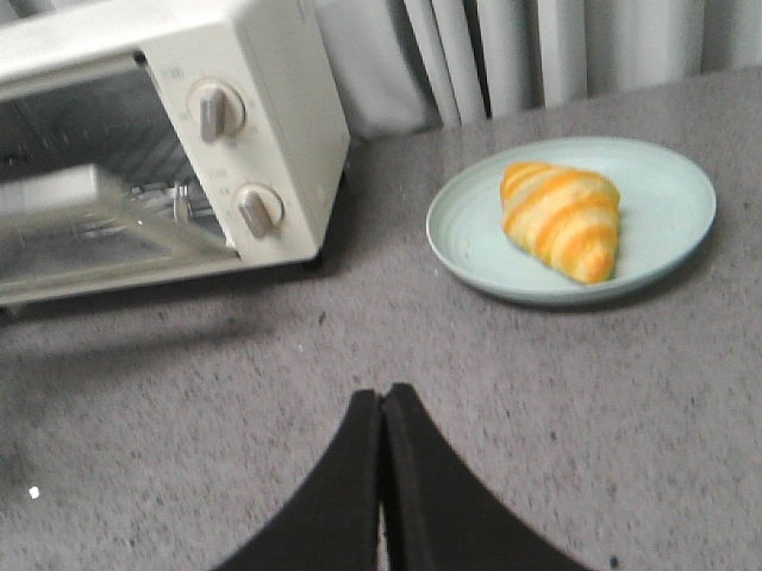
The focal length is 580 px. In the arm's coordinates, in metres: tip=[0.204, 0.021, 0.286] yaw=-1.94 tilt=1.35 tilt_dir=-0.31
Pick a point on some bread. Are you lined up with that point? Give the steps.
Bread: pixel (560, 208)
Where the gripper would land if lowered straight down: below the image
Offset right in the image ≈ 0.094 m
Offset up in the image ≈ 0.276 m
Image right, in the arm's axes = (cos(yaw), sin(yaw)) = (cos(-1.94), sin(-1.94)) = (-0.361, -0.933)
Image up, in the arm's axes = (-sin(yaw), cos(yaw)) = (0.933, -0.361)
Move = offset right × image right + offset up × image up = 0.094 × (-0.361, -0.933) + 0.276 × (0.933, -0.361) = (0.224, -0.187) m
New position = tip + move = (0.204, 0.021) + (0.224, -0.187) = (0.428, -0.166) m
Distance to move = √(0.224² + (-0.187)²) = 0.292 m
Lined up (within 0.02 m)? 0.292 ≥ 0.02, so no
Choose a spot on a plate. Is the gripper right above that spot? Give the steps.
Plate: pixel (668, 205)
Where the gripper would land if lowered straight down: below the image
Offset right in the image ≈ 0.176 m
Offset up in the image ≈ 0.304 m
Image right, in the arm's axes = (cos(yaw), sin(yaw)) = (cos(-1.94), sin(-1.94)) = (-0.361, -0.933)
Image up, in the arm's axes = (-sin(yaw), cos(yaw)) = (0.933, -0.361)
Move = offset right × image right + offset up × image up = 0.176 × (-0.361, -0.933) + 0.304 × (0.933, -0.361) = (0.220, -0.274) m
New position = tip + move = (0.204, 0.021) + (0.220, -0.274) = (0.424, -0.253) m
Distance to move = √(0.220² + (-0.274)²) = 0.351 m
Lined up (within 0.02 m)? 0.351 ≥ 0.02, so no
